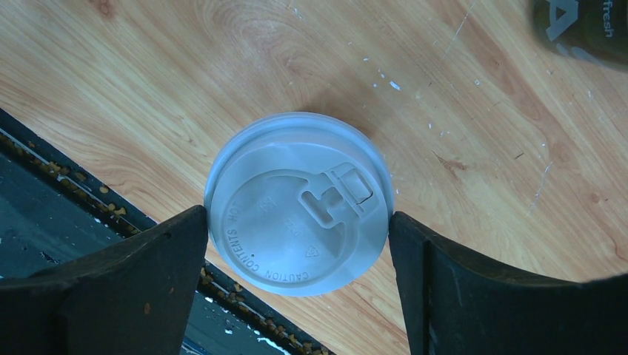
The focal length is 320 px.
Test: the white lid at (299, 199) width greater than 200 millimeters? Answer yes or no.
no
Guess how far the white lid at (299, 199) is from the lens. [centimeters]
13.3
